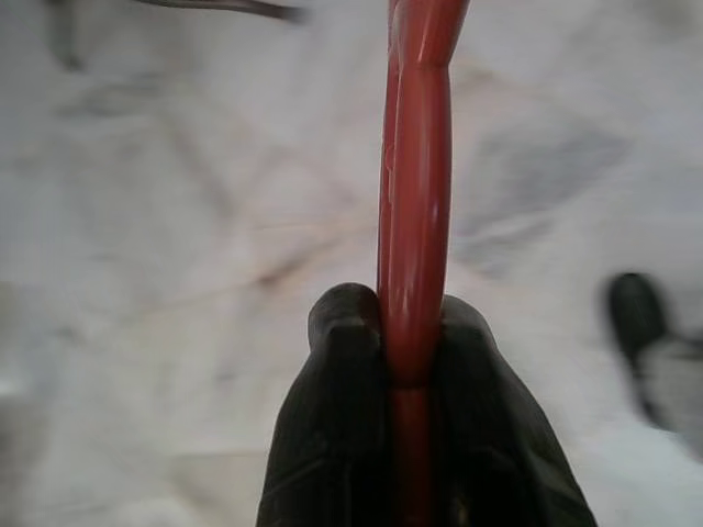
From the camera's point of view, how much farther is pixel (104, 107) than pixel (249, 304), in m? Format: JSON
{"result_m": 0.129}
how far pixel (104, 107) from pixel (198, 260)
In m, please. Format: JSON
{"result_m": 0.425}
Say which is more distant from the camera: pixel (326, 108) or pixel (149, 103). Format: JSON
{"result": "pixel (149, 103)"}
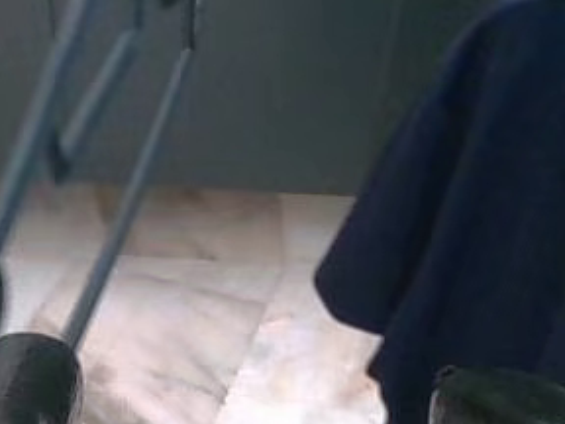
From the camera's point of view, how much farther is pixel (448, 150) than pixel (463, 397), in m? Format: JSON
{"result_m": 0.317}
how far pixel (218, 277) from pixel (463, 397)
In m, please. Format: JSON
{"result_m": 1.187}
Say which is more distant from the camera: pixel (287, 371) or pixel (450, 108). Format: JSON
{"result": "pixel (287, 371)"}
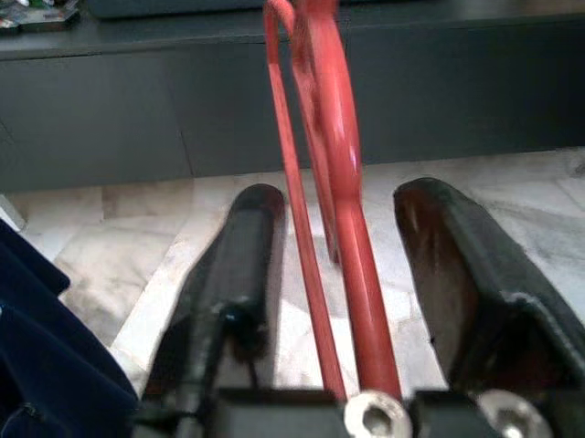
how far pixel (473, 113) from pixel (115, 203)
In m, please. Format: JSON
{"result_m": 1.130}
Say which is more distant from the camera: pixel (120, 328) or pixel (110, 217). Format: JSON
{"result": "pixel (110, 217)"}
